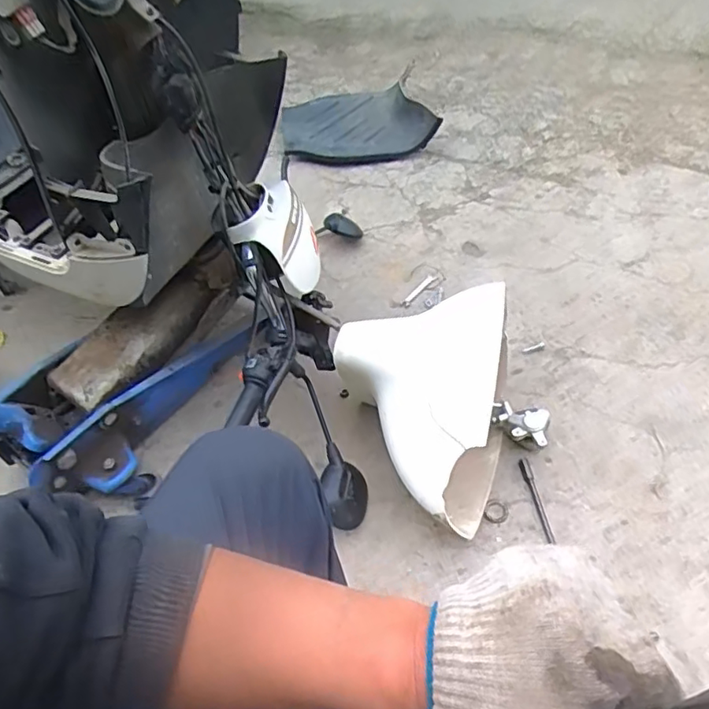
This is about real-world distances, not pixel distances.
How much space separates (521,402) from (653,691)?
863mm

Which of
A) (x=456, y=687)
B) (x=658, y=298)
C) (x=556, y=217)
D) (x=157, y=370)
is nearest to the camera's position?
(x=456, y=687)

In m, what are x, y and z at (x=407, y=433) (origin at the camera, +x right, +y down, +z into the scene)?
(0.082, 0.122, 0.910)

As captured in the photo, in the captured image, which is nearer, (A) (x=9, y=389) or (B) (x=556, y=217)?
(A) (x=9, y=389)

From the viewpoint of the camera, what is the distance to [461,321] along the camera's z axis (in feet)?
3.155

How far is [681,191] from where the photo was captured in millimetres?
1485

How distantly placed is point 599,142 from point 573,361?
837 mm

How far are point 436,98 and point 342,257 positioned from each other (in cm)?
83.7

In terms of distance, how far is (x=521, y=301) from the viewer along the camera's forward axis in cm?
124.2

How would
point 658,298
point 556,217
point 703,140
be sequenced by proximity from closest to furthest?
point 658,298 < point 556,217 < point 703,140

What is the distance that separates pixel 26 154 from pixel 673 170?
1.536 metres

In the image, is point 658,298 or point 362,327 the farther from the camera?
point 658,298

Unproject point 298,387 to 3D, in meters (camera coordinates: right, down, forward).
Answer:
(-0.111, 0.067, 1.178)

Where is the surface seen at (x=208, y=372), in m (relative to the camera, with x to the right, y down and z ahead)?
(-0.296, 0.036, 1.193)

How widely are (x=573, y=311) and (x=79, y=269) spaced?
95.0cm

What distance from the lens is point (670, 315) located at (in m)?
1.214

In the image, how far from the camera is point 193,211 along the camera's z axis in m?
1.057

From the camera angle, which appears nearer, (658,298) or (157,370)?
(157,370)

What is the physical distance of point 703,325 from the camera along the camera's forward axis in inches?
46.70

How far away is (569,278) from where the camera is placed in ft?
4.271

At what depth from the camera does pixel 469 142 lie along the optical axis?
5.588 feet

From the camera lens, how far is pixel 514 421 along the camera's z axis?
3.335 ft

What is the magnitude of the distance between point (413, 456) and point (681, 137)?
4.472 feet
